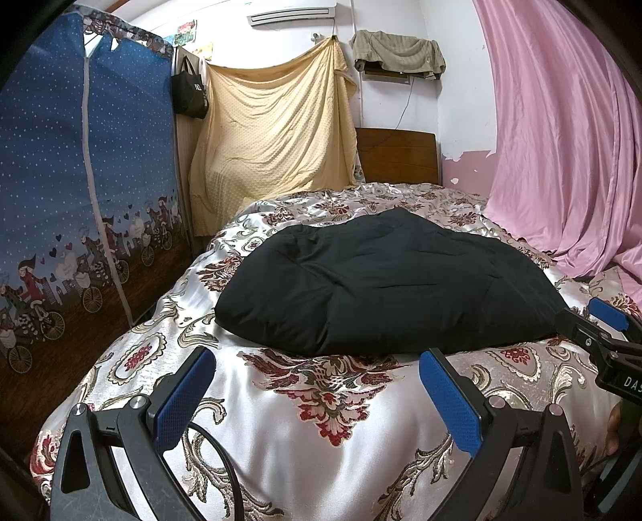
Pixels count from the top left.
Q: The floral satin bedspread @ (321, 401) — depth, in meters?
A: 0.160 meters.
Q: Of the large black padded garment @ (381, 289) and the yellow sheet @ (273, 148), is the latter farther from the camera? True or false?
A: True.
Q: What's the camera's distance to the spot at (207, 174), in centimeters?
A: 132.4 centimeters.
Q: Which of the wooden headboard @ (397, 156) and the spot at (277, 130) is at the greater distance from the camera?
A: The wooden headboard @ (397, 156).
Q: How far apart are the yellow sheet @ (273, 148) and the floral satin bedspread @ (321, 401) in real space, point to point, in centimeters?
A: 159.3 centimeters.
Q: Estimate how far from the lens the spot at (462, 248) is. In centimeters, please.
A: 31.4 centimeters.
